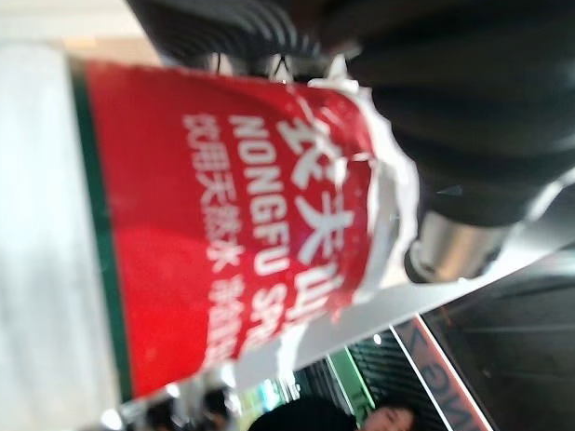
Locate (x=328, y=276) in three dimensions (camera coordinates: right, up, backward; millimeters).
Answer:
(11, -17, -78)

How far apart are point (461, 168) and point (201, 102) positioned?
0.06m

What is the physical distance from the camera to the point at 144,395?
64 mm

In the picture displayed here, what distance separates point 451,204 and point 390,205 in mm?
18

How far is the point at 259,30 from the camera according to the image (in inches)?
2.63

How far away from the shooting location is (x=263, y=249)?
0.07m

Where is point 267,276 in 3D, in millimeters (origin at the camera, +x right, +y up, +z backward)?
(-5, -14, -68)

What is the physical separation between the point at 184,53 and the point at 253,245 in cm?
6.0

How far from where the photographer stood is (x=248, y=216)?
2.52 inches

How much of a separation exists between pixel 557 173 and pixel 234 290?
0.221 ft

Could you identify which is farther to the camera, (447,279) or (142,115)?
(447,279)

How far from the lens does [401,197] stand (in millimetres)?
88

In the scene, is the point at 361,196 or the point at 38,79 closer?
the point at 38,79

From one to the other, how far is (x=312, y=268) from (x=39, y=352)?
56 millimetres

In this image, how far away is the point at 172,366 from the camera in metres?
0.07

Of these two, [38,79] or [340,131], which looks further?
[340,131]

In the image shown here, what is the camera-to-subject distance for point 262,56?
82mm

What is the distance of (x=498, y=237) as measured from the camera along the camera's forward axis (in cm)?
7.0

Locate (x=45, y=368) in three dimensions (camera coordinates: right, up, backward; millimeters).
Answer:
(-42, -27, -50)

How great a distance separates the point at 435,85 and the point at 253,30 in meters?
0.04

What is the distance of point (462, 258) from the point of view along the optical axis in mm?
78
